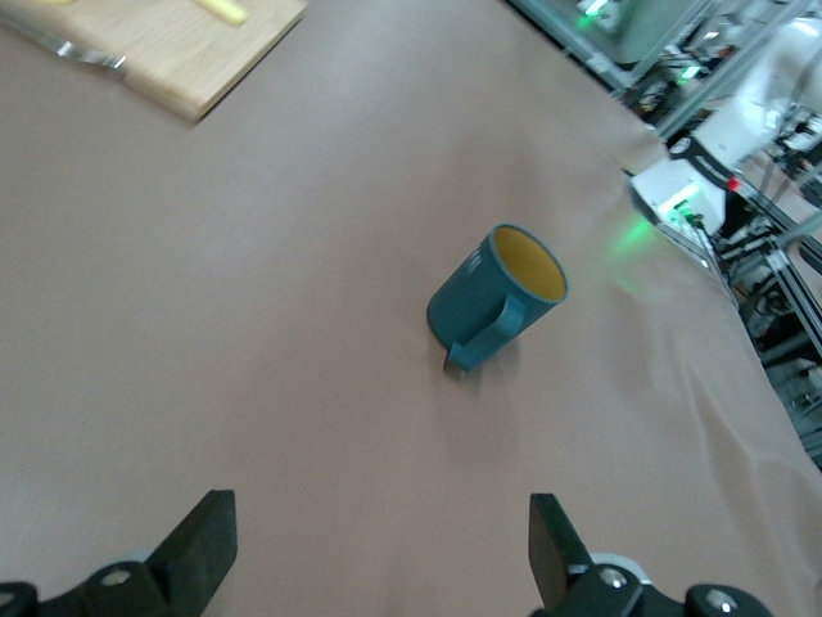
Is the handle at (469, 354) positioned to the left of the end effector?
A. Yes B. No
B
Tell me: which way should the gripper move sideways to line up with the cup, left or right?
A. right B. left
A
